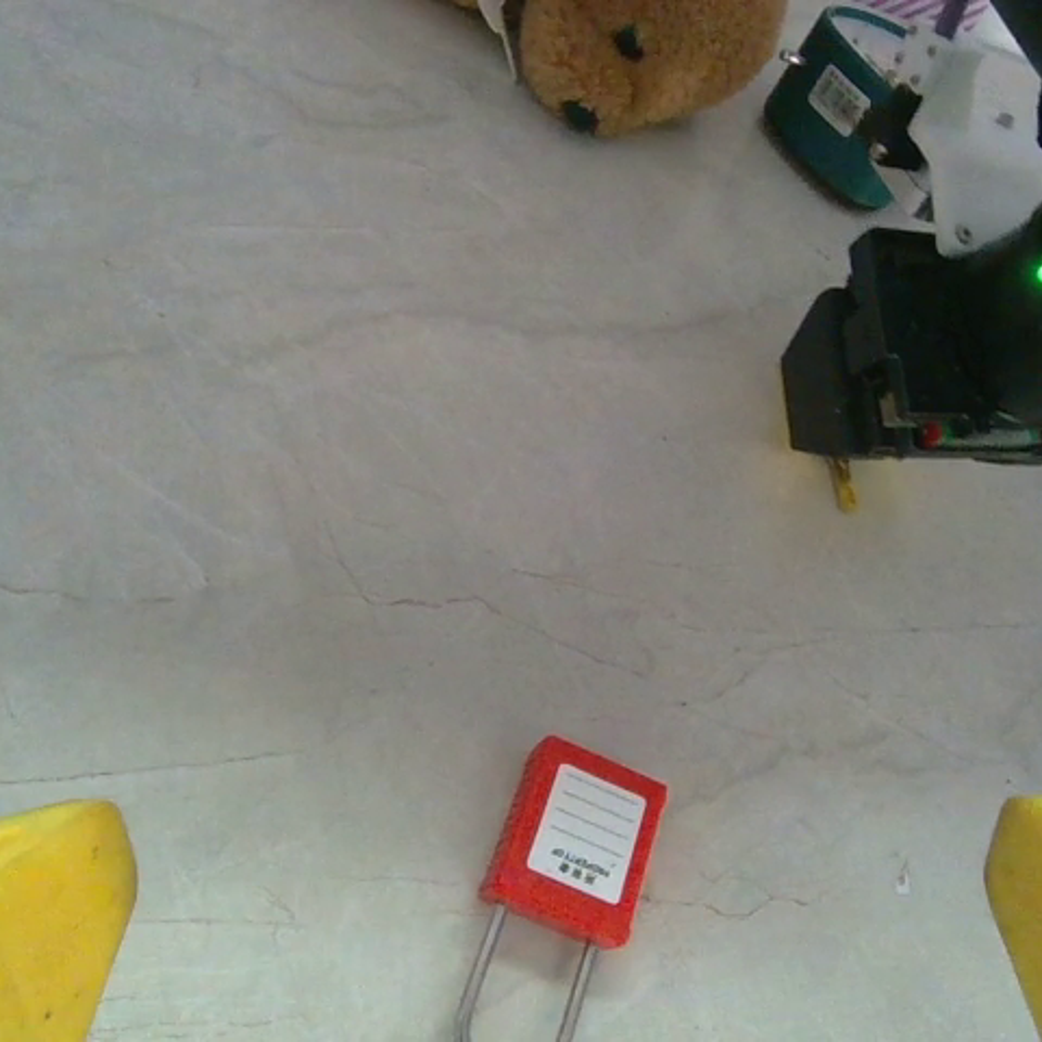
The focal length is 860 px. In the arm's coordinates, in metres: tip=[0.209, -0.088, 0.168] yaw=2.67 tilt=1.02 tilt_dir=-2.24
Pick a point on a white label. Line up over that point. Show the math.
White label: at (587, 841)
Going straight down, the gripper lands at: (374, 952)
Gap right in the image ≈ 0.051 m
Gap up in the image ≈ 0.026 m
Image right, in the arm's axes = (cos(yaw), sin(yaw)) = (cos(2.67), sin(2.67)) = (-0.891, 0.454)
Image up, in the arm's axes = (-sin(yaw), cos(yaw)) = (-0.454, -0.891)
Move = gap right × image right + gap up × image up = 0.051 × (-0.891, 0.454) + 0.026 × (-0.454, -0.891) = (-0.057, 0.000) m
Target = tip + move = (0.209, -0.088) + (-0.057, 0.000) = (0.152, -0.088) m
Length of the move = √((-0.057)² + 0.000²) = 0.057 m
Lined up before the move (within 0.02 m)? 0.057 ≥ 0.02, so no
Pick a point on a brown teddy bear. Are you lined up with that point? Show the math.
Brown teddy bear: at (619, 66)
Going straight down, the gripper lands at: (374, 952)
Gap right in the image ≈ 0.064 m
Gap up in the image ≈ 0.343 m
Image right, in the arm's axes = (cos(yaw), sin(yaw)) = (cos(2.67), sin(2.67)) = (-0.891, 0.454)
Image up, in the arm's axes = (-sin(yaw), cos(yaw)) = (-0.454, -0.891)
Move = gap right × image right + gap up × image up = 0.064 × (-0.891, 0.454) + 0.343 × (-0.454, -0.891) = (-0.213, -0.277) m
Target = tip + move = (0.209, -0.088) + (-0.213, -0.277) = (-0.004, -0.365) m
Length of the move = √((-0.213)² + (-0.277)²) = 0.349 m
Lined up (within 0.02 m)? 0.349 ≥ 0.02, so no
